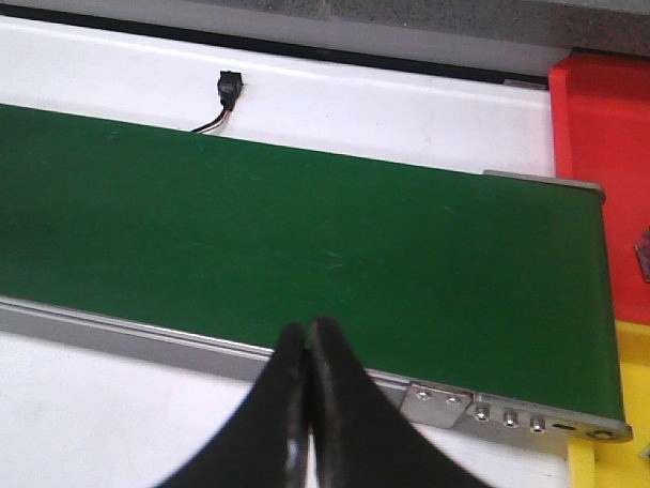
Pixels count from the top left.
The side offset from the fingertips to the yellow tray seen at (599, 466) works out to 0.17 m to the right.
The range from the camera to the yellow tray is 0.32 m.
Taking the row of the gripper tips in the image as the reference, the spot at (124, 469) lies below it.
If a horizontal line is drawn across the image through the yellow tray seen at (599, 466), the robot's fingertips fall above it.
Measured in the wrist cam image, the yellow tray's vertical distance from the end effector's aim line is 0.18 m down.
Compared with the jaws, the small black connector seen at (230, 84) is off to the left.
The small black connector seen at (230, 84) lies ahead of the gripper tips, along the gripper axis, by 0.41 m.
